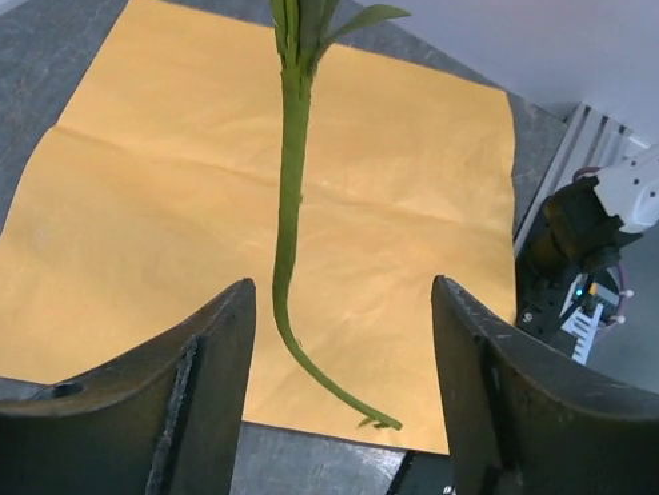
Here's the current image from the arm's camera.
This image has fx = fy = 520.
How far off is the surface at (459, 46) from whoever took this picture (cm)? Around 80.0 centimetres.
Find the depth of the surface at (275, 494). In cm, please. Around 47.8 centimetres.
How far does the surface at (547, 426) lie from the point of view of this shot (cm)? Around 6.3 centimetres.
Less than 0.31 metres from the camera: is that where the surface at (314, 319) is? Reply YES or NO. NO.
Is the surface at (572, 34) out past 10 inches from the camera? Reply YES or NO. YES.
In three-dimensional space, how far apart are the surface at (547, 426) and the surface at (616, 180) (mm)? Around 495 millimetres.
